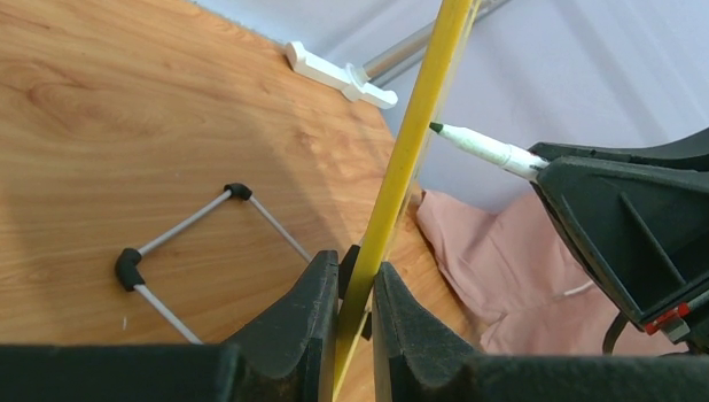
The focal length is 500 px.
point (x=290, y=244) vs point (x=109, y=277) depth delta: 16.7 centimetres
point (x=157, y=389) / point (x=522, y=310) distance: 74.3 centimetres
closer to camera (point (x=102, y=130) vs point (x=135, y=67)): Point (x=102, y=130)
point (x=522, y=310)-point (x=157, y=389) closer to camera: Point (x=157, y=389)
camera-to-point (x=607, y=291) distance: 21.1 centimetres
